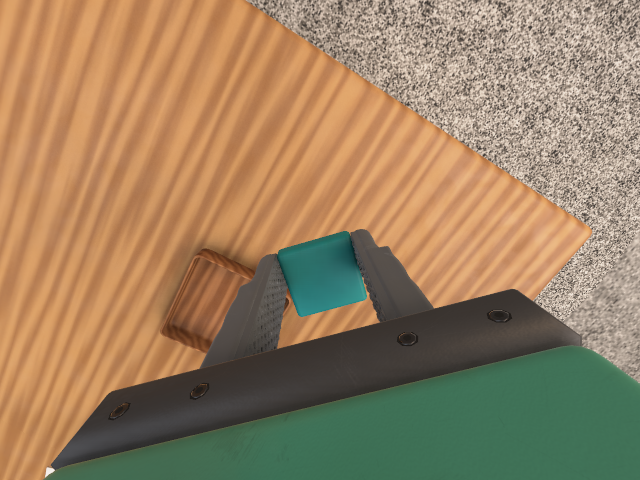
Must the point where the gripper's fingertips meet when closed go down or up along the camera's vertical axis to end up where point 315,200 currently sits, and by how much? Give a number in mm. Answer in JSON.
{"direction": "up", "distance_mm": 64}

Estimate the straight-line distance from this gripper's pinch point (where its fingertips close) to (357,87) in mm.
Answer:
244

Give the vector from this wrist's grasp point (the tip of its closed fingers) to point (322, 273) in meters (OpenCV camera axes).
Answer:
(0.003, 0.009, -0.005)

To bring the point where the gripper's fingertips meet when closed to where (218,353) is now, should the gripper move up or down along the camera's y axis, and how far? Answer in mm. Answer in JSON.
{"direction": "down", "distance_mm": 26}

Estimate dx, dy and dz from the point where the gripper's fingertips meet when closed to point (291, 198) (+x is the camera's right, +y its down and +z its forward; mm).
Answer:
(-36, -66, 187)

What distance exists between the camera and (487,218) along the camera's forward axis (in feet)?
1.273

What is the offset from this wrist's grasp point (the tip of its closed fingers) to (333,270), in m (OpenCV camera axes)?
(0.010, 0.007, -0.005)

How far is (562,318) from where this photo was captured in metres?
1.304

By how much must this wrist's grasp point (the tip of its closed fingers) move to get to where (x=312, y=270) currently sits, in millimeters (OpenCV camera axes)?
(-3, 7, -5)

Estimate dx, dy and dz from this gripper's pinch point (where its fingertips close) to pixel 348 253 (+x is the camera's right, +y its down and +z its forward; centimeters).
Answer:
(1.9, -0.4, -0.9)

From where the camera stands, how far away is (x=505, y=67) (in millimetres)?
970

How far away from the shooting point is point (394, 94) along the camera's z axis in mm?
989

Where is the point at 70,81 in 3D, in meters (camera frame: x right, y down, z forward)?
(-0.281, -0.178, 0.324)

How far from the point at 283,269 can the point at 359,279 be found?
0.159ft

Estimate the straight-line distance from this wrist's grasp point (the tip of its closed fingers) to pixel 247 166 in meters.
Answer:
0.221

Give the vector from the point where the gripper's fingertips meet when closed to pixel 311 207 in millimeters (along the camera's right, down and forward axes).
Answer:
(-10, -55, 192)

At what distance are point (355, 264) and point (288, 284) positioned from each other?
4.4 centimetres

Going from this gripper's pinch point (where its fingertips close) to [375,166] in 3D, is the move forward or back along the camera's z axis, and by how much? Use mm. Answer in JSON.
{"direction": "forward", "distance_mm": 177}

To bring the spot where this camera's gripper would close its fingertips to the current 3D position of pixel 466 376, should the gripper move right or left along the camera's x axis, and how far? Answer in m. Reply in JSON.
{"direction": "right", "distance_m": 0.028}

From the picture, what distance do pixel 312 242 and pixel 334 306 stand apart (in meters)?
0.046
